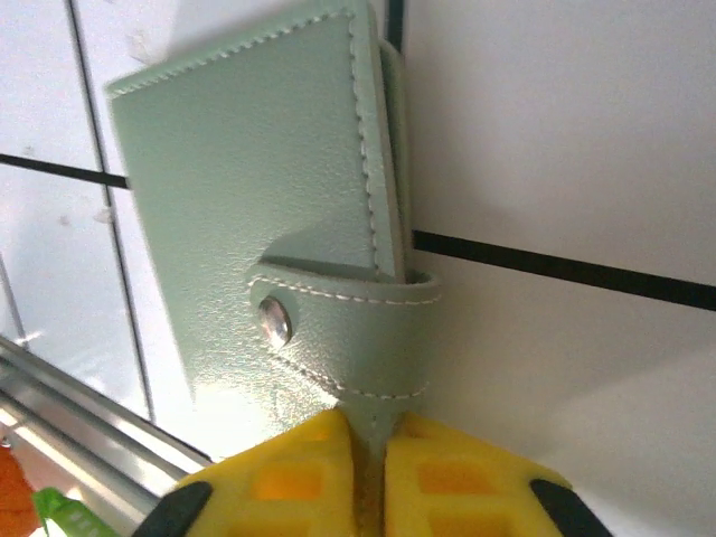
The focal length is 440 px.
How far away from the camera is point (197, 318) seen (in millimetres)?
111

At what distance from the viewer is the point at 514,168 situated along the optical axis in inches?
2.93

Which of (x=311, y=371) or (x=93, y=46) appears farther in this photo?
(x=93, y=46)

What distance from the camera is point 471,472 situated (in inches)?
2.72

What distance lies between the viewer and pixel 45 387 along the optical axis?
0.731 feet

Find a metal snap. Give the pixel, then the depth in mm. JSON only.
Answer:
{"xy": [274, 321], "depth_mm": 86}

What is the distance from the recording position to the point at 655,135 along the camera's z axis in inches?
2.49

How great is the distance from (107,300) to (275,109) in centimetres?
12.1

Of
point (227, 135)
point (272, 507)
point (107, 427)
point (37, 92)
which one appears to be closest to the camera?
point (272, 507)

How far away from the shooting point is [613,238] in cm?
7.0

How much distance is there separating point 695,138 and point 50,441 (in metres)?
0.30

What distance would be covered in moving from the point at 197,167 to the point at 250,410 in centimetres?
5.9

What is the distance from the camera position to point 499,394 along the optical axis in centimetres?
9.0

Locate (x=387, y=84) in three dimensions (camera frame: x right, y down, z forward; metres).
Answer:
(0.005, -0.031, 0.073)

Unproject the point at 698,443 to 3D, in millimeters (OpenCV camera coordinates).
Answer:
(57, 29, 74)

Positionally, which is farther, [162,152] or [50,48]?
[50,48]

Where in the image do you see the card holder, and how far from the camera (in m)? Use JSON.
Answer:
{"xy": [257, 213], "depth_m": 0.086}

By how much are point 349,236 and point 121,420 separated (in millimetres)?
163

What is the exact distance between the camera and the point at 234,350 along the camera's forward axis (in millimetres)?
106
